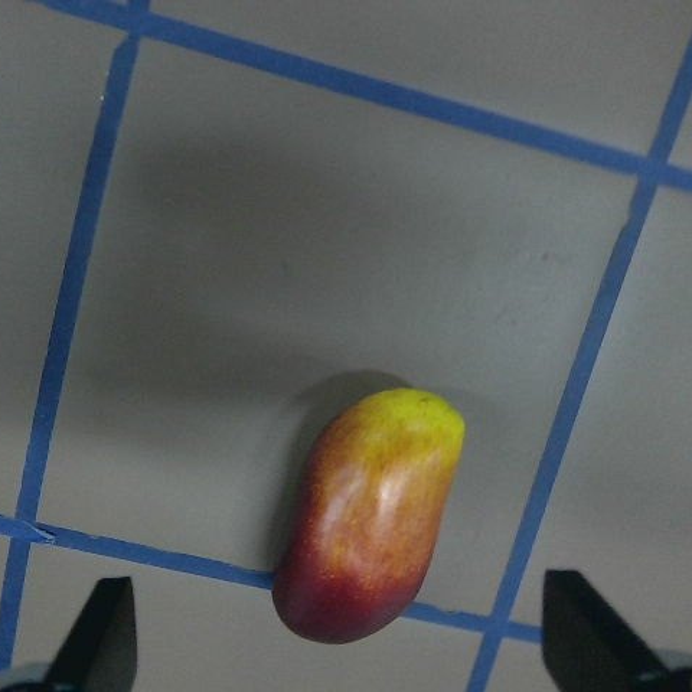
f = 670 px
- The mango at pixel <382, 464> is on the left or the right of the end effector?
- right
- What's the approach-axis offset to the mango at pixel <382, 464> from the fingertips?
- 11 centimeters
